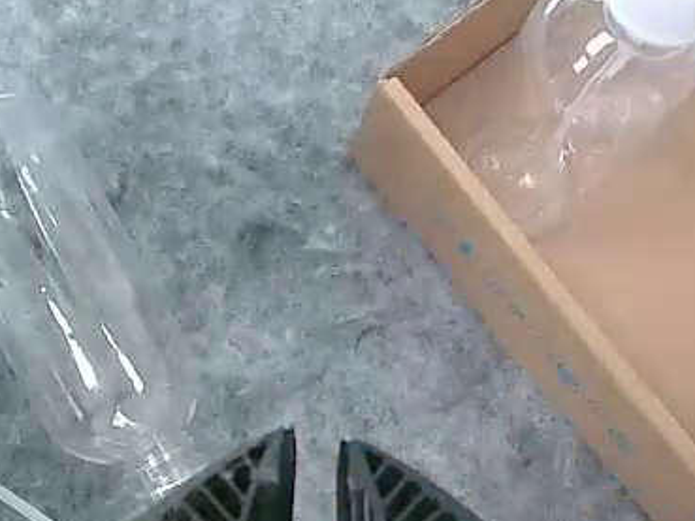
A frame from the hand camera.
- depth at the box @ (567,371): 0.233 metres
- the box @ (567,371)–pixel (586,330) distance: 0.023 metres
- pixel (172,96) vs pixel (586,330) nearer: Pixel (586,330)
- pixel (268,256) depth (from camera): 0.264 metres
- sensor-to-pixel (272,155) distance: 0.275 metres
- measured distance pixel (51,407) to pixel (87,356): 0.017 metres
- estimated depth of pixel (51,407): 0.243 metres
